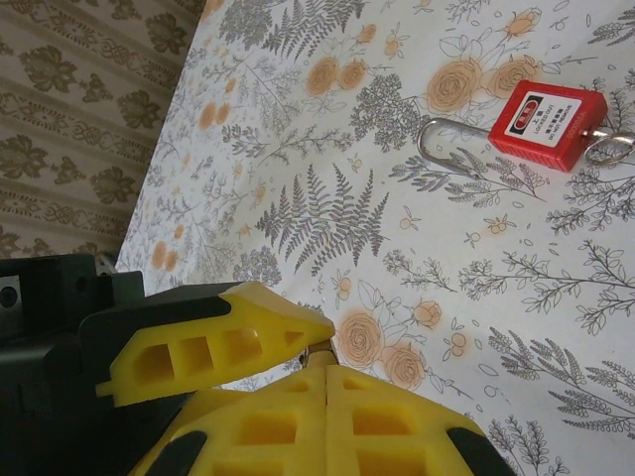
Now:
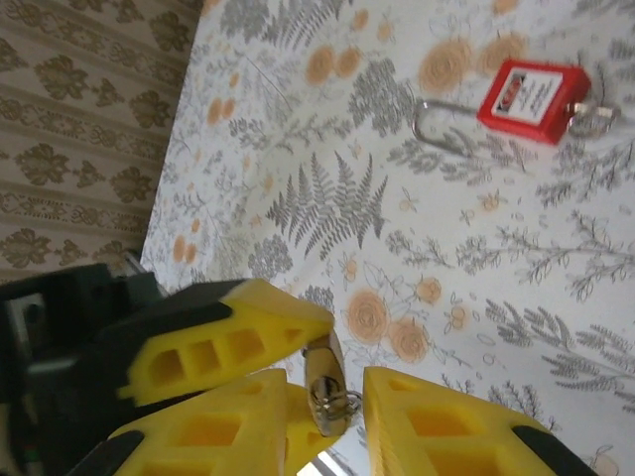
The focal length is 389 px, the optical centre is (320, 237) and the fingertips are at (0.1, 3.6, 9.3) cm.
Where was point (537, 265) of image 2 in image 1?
[546, 294]
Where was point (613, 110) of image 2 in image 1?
[631, 140]
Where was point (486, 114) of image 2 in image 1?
[499, 135]
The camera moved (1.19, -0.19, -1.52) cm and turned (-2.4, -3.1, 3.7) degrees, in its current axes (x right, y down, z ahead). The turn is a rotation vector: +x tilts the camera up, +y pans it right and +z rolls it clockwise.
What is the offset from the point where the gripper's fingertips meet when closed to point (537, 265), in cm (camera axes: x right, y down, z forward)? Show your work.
Match in image 1: (546, 294)
Lens distortion: small
With the camera's turn undone = (546, 294) rotated by (2.4, 3.1, -3.7) degrees = (577, 263)
Disparity in x = 577 - 537 = 40 px
Pixels from centre = 577 - 320 = 257 px
Depth = (focal length · move right - pixels from centre · move ahead) / disparity = (389 · 1.19 - 257 · (-1.52)) / 40 = (462.91 - (-390.64)) / 40 = 853.55 / 40 = 21.3 cm
Right of the camera ≈ 12.0 cm
Down from the camera ≈ 1.5 cm
Offset = (right, down, depth) - fingertips = (12.0, 1.5, 21.3) - (0.1, 3.6, 9.3) = (11.9, -2.1, 12.0) cm
Between the fingers? no
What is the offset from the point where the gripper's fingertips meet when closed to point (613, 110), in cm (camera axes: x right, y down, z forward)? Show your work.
Match in image 1: (631, 140)
Lens distortion: small
With the camera's turn undone = (631, 140) rotated by (2.4, 3.1, -3.7) degrees = (663, 96)
Disparity in x = 663 - 613 = 50 px
Pixels from centre = 663 - 320 = 343 px
Depth = (focal length · move right - pixels from centre · move ahead) / disparity = (389 · 1.19 - 343 · (-1.52)) / 50 = (462.91 - (-521.36)) / 50 = 984.27 / 50 = 19.7 cm
Right of the camera ≈ 15.1 cm
Down from the camera ≈ -6.5 cm
Offset = (right, down, depth) - fingertips = (15.1, -6.5, 19.7) - (0.1, 3.6, 9.3) = (15.0, -10.1, 10.4) cm
Between the fingers? no
